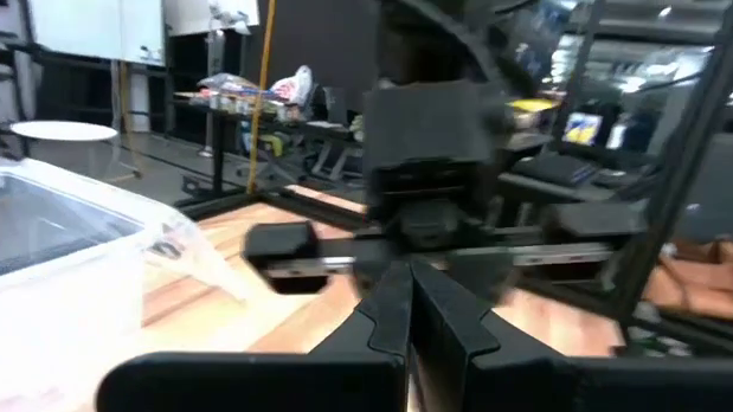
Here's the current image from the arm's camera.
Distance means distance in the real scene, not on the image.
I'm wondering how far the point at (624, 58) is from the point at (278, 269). 375.7 centimeters
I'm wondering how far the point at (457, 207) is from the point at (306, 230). 7.3 centimeters
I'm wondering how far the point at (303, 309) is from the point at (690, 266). 138.9 centimeters
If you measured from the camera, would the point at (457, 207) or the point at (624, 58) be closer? the point at (457, 207)
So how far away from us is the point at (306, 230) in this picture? 18.5 centimeters
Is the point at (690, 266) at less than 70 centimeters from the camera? no
